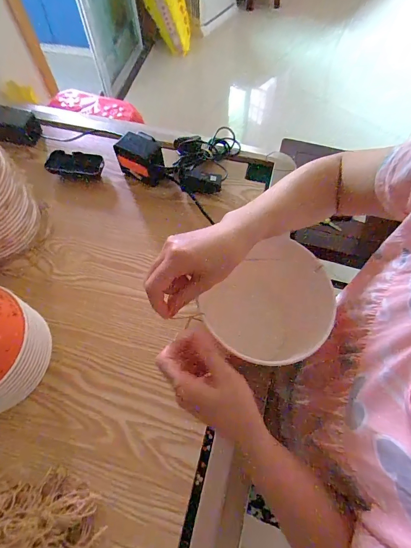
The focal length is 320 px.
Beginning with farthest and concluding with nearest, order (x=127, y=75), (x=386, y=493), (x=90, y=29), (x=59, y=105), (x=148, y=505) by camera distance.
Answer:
(x=127, y=75) > (x=90, y=29) > (x=59, y=105) > (x=148, y=505) > (x=386, y=493)

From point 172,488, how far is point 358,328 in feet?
0.969

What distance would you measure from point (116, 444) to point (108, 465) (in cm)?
2.4

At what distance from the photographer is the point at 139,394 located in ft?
1.426

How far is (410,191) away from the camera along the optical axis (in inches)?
12.48

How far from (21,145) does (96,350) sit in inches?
18.02

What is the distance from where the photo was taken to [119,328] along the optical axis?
482mm

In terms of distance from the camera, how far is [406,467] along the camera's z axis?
0.797 feet

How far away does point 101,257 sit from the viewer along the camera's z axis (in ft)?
1.774

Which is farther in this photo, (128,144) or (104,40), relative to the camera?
(104,40)

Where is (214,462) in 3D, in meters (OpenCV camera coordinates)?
(0.011, 0.238, 0.400)

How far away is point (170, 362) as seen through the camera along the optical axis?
31.1cm

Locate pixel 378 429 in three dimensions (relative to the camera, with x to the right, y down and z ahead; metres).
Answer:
(0.151, 0.136, 0.275)

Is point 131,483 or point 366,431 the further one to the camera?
point 131,483

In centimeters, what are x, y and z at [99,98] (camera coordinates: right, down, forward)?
(-32.9, -54.2, 97.5)

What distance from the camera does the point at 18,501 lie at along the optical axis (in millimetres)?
366

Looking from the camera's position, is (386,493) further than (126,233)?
No

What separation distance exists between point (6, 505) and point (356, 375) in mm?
419

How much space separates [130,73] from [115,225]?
1.948m

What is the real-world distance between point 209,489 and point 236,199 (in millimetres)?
458

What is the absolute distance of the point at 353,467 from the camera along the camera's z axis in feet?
0.967

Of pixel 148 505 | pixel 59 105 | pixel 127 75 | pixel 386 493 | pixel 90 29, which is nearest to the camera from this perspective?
pixel 386 493

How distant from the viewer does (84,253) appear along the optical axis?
0.546 meters
